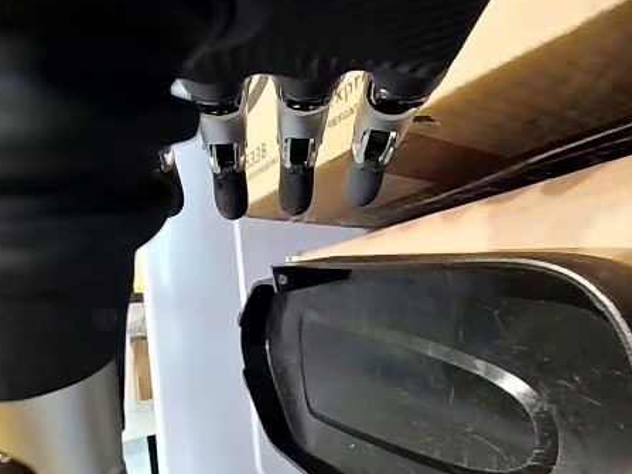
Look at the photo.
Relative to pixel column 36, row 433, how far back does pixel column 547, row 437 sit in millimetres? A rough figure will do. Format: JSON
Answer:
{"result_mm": 92}
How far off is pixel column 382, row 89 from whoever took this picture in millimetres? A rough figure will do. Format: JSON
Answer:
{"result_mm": 114}
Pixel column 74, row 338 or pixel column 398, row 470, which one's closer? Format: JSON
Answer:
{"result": "pixel column 74, row 338"}
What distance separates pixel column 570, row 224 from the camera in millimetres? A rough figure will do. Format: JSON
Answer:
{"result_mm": 160}
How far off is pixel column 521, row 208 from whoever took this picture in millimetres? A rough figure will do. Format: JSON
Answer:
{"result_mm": 178}
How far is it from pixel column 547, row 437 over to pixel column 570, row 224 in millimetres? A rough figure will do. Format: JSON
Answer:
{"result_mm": 72}
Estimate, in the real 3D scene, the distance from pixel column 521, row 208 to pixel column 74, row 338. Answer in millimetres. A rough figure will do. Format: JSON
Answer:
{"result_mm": 165}
